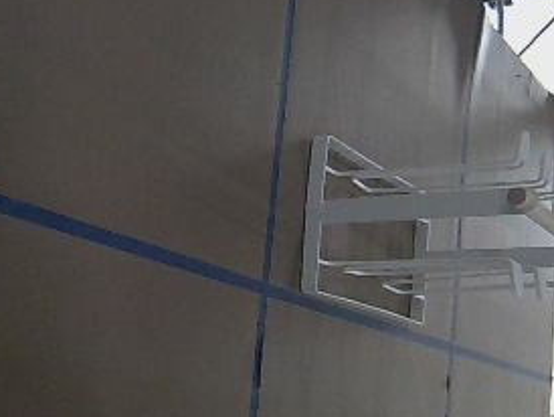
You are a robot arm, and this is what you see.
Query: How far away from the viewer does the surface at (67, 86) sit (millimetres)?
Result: 540
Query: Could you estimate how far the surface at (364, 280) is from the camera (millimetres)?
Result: 874
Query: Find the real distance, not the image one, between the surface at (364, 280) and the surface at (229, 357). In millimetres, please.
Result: 230
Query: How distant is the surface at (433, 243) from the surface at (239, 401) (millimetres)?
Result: 402
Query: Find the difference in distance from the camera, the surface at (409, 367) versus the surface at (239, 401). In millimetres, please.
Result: 271
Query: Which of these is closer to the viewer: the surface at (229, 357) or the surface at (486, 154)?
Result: surface at (229, 357)
